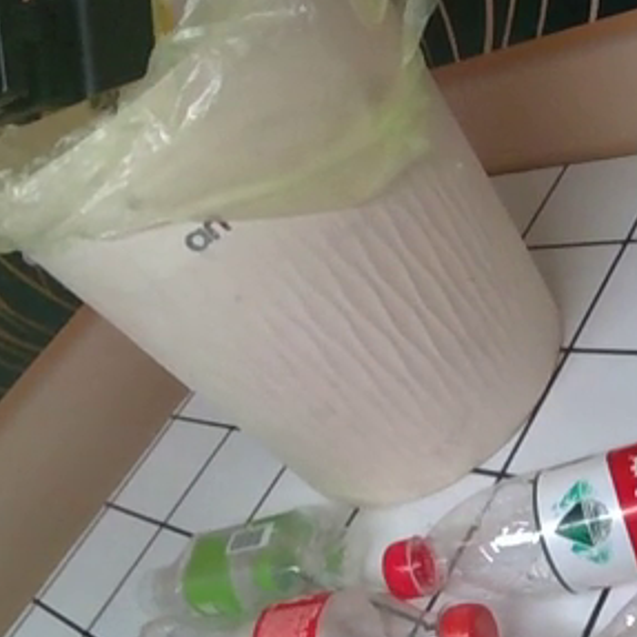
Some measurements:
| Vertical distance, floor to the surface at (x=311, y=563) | 4.0 cm |
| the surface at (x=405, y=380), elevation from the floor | 8.9 cm |
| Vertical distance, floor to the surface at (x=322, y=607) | 6.1 cm |
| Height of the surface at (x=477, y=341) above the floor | 7.3 cm |
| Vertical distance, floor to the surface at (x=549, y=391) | 0.0 cm |
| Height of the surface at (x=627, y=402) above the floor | 0.0 cm |
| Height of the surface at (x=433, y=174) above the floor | 17.0 cm |
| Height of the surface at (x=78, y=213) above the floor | 27.4 cm |
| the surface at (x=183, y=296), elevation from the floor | 20.8 cm |
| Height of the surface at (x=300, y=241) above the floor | 19.9 cm |
